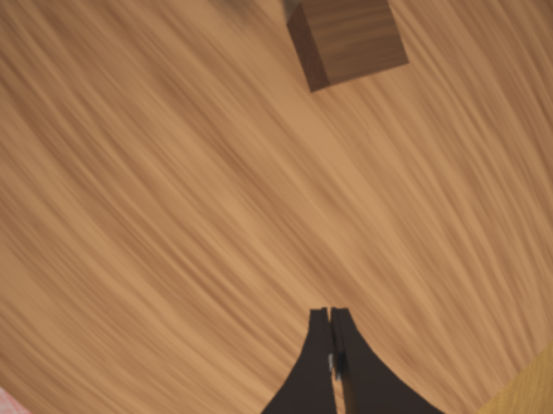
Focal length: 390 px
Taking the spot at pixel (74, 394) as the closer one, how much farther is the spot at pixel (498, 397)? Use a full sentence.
The spot at pixel (498, 397) is more remote from the camera than the spot at pixel (74, 394) by 118.7 cm.

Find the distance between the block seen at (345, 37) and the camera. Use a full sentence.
The block seen at (345, 37) sits 12.5 cm from the camera.

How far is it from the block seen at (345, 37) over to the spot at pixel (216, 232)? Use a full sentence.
The distance from the block seen at (345, 37) to the spot at pixel (216, 232) is 9.5 cm.

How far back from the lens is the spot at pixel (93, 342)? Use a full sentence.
The spot at pixel (93, 342) has a depth from the camera of 16.8 cm.

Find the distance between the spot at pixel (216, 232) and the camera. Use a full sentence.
Looking through the camera, the spot at pixel (216, 232) is about 16.5 cm away.

